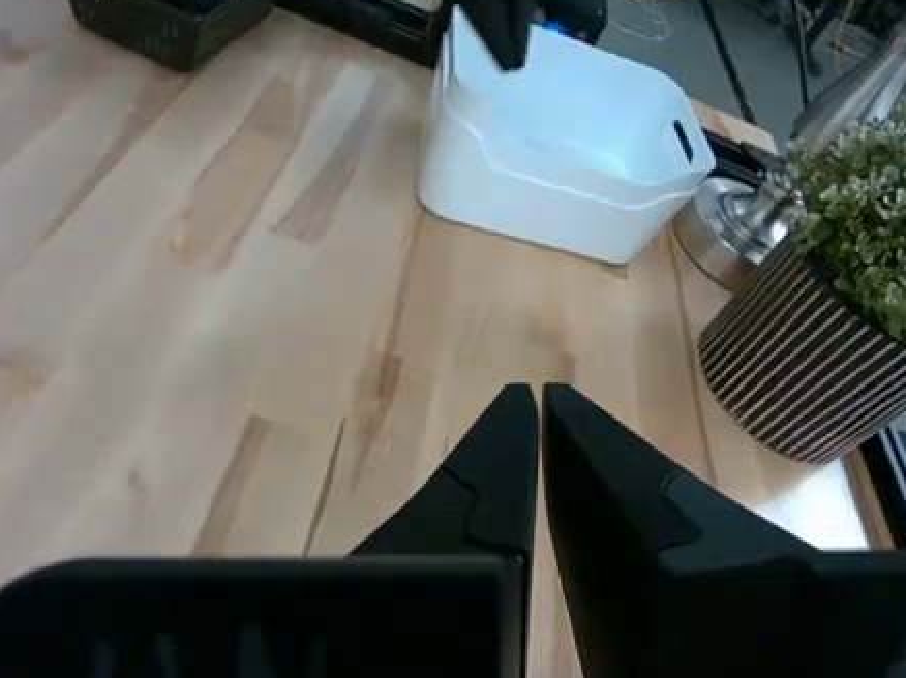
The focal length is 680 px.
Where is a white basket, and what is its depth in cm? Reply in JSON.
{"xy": [582, 106], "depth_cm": 55.5}
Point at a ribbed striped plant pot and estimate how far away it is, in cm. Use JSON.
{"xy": [811, 375], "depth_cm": 40.5}
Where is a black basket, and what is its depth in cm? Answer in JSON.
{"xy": [145, 11], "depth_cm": 44.8}
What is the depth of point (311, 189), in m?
0.452
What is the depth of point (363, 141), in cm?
51.1
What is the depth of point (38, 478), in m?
0.273
